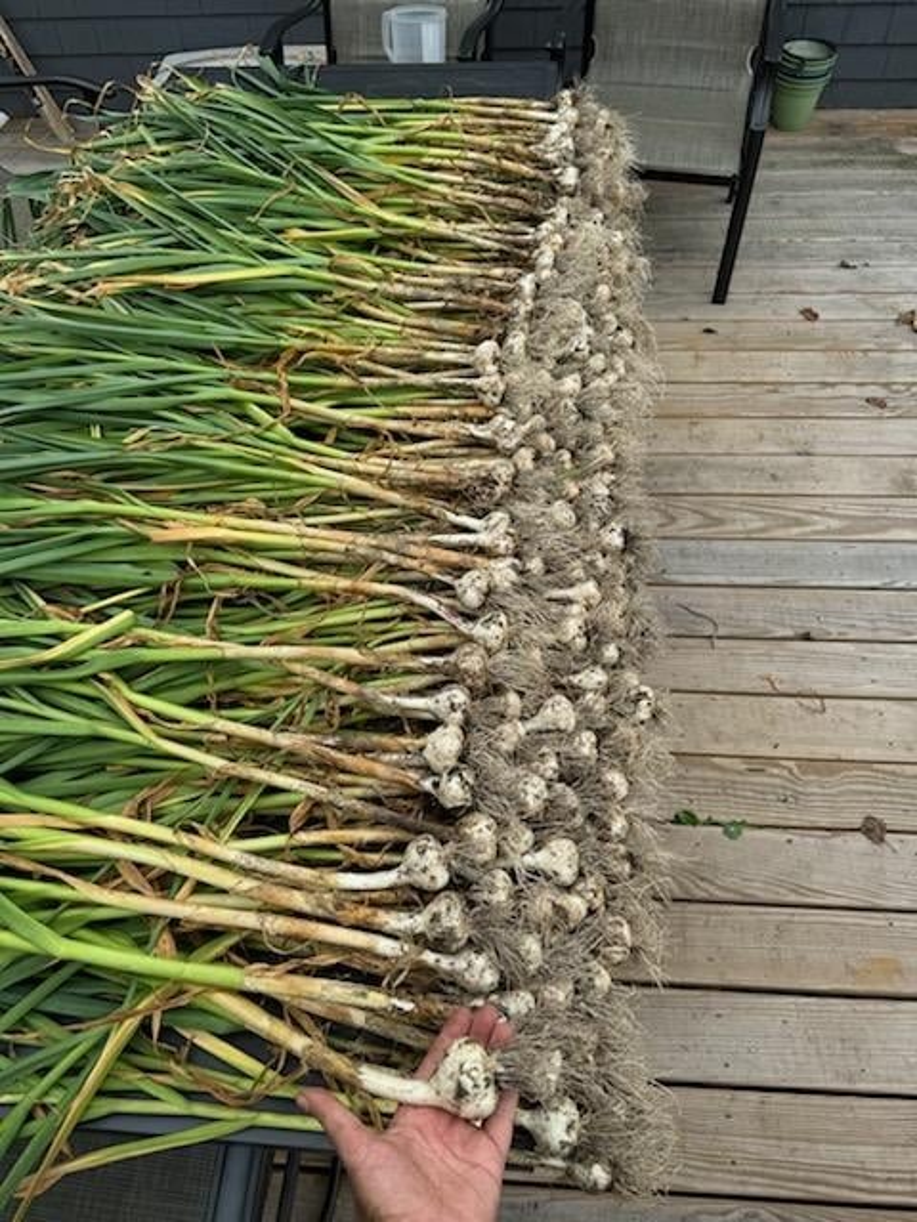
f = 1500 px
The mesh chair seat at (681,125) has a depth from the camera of 13.6 ft.
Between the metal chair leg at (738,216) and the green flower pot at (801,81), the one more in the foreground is the metal chair leg.
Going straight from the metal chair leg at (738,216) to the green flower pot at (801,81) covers 3.7 ft.
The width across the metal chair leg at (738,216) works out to 0.1 ft.
